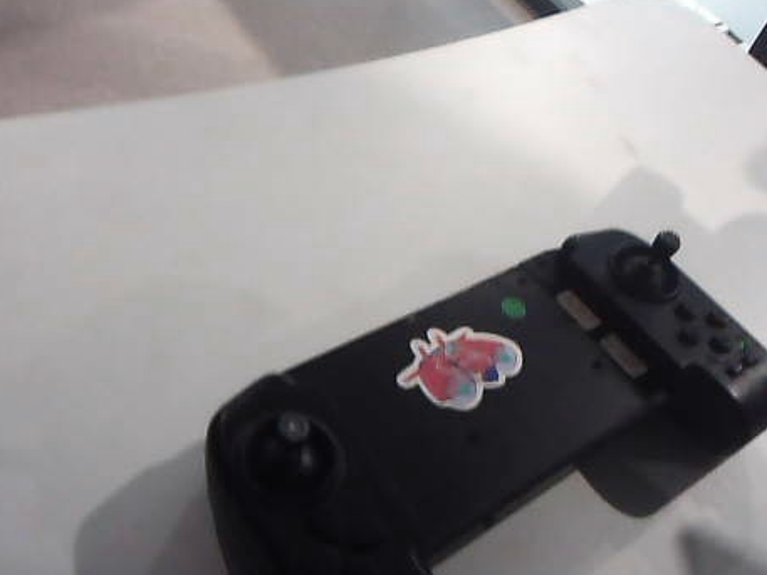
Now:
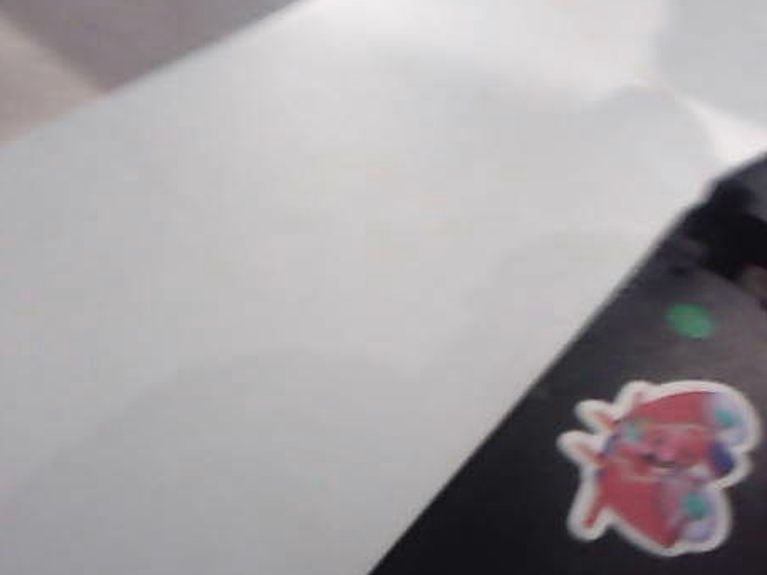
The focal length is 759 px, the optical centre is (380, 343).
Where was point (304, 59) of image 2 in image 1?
[433, 79]
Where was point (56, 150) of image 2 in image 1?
[288, 92]
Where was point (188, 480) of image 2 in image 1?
[305, 243]
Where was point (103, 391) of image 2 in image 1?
[279, 198]
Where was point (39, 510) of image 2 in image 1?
[240, 232]
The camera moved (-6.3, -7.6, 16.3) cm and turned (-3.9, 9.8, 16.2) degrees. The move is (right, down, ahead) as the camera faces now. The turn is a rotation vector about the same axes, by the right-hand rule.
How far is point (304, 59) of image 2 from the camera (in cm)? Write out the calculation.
Match in image 1: (433, 79)
Lens distortion: small
Without the rotation = (433, 79) rotated by (3.9, -9.8, -16.2) degrees = (218, 31)
Disparity in x = 218 - 304 = -86 px
Pixels from centre = 218 - 380 = -162 px
Depth = (focal length * move right - pixels from centre * move ahead) / disparity = (759 * (-6.3) - (-162) * 16.3) / (-86) = (-4781.7 - (-2640.6)) / (-86) = -2141.1 / (-86) = 24.9 cm
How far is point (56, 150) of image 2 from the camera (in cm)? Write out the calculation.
Match in image 1: (288, 92)
Lens distortion: small
Without the rotation = (288, 92) rotated by (3.9, -9.8, -16.2) degrees = (70, 79)
Disparity in y = 79 - 150 = -71 px
Pixels from centre = 79 - 343 = -264 px
Depth = (focal length * move down - pixels from centre * move ahead) / disparity = (759 * (-7.6) - (-264) * 16.3) / (-71) = (-5768.4 - (-4303.2)) / (-71) = -1465.2 / (-71) = 20.6 cm
